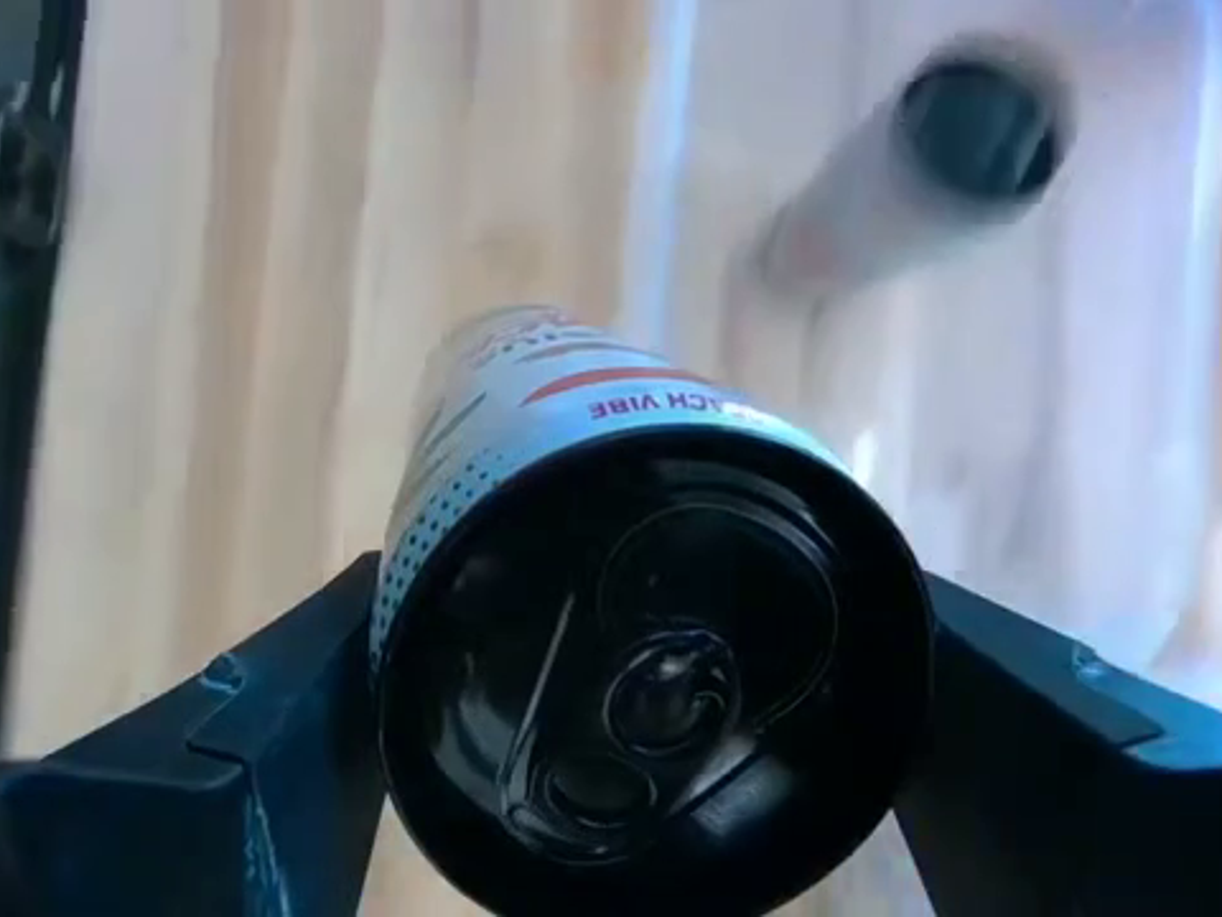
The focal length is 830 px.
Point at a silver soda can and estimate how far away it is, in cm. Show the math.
Pixel: (650, 615)
Edges: (381, 581), (928, 688)
Size in pixels = sqrt((928 - 381)^2 + (688 - 581)^2) = 557 px
Physical size: about 5.6 cm
Distance from the camera = focal length * physical size / size in pixels = 830 * 5.6 / 557 = 8.3 cm
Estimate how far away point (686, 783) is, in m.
0.088
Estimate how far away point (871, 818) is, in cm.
8.8
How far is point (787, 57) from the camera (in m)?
0.409
